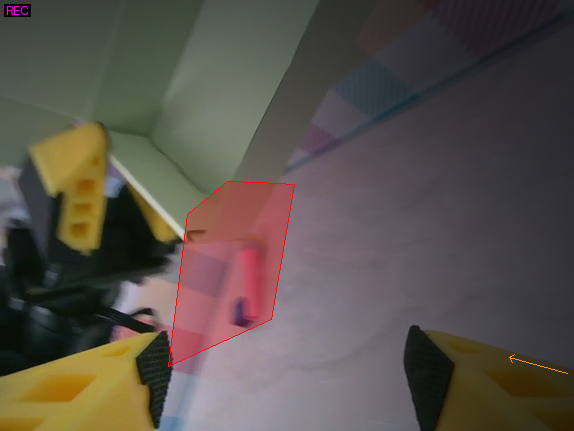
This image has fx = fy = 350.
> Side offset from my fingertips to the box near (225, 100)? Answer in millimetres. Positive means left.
32
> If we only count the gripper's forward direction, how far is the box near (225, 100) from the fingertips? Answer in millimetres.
125
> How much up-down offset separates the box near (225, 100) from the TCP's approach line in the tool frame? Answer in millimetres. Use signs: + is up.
46
